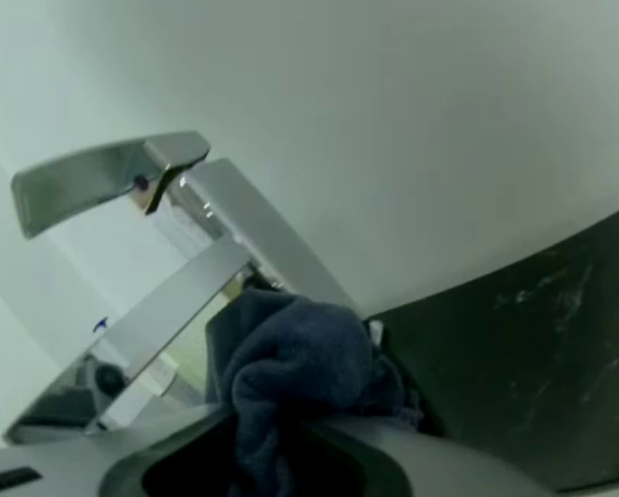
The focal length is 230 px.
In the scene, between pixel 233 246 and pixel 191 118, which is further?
pixel 191 118

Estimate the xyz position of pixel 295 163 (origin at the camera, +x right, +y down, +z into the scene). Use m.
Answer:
(-0.008, -0.057, 0.159)

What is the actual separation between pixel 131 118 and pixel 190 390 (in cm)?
47.7

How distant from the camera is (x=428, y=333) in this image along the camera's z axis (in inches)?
5.19

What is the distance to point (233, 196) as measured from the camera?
11.2cm

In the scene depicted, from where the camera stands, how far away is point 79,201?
0.072 metres

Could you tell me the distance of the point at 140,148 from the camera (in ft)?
0.281

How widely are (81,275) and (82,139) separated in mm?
419

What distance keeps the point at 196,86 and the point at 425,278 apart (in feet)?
0.706

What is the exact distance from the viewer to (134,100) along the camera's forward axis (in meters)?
0.162

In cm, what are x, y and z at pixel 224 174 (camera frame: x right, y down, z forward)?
(-4.2, -3.9, 11.5)

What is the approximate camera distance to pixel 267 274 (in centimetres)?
10.7

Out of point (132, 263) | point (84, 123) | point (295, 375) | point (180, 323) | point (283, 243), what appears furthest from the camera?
point (132, 263)

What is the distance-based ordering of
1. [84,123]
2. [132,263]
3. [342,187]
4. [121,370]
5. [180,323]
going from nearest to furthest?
[121,370]
[180,323]
[342,187]
[84,123]
[132,263]

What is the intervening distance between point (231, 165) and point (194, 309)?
0.277 ft

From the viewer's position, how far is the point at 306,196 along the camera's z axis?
0.169m

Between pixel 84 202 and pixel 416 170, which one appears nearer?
pixel 84 202

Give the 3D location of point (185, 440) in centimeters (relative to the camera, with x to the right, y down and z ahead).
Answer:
(-3.8, 6.2, 5.3)

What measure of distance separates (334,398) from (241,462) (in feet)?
0.168

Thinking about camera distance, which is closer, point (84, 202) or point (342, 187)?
point (84, 202)

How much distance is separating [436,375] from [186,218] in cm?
14.8

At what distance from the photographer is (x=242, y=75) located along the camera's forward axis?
0.137 metres

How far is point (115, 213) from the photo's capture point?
0.824 feet
